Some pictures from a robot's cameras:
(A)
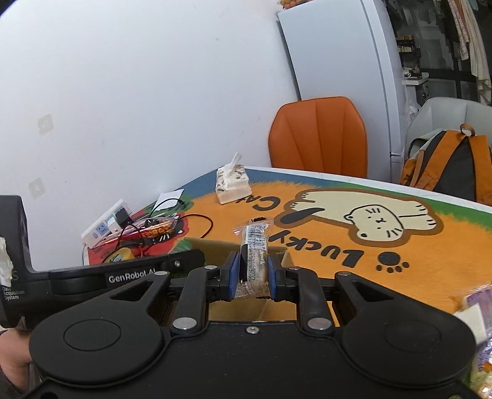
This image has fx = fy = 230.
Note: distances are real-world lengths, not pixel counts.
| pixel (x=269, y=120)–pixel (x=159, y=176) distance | 595 millimeters |
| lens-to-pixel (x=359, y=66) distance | 832 millimeters |
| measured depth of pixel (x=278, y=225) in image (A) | 458 millimeters |
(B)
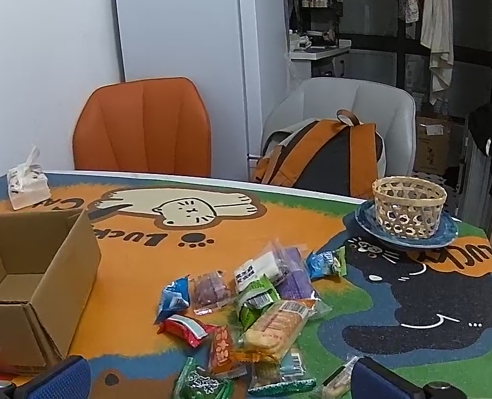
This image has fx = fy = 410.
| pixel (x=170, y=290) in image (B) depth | 449 millimeters |
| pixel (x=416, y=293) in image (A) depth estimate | 229 millimeters |
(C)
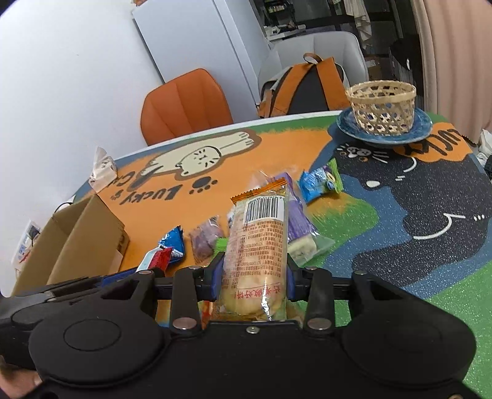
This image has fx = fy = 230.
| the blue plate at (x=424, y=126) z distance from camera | 259 millimeters |
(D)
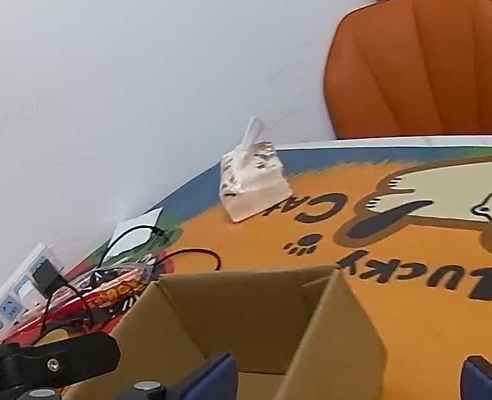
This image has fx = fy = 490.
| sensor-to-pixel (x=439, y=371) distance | 288 millimeters |
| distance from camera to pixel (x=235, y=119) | 1015 millimeters |
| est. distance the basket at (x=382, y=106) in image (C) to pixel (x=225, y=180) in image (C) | 265 millimeters |
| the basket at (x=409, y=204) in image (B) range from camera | 525 millimeters |
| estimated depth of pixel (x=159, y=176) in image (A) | 784 millimeters |
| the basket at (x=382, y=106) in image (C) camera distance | 250 millimeters |
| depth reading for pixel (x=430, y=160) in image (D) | 563 millimeters |
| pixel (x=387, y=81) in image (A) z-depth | 784 millimeters |
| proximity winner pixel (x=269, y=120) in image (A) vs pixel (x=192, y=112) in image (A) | pixel (x=192, y=112) in image (A) |
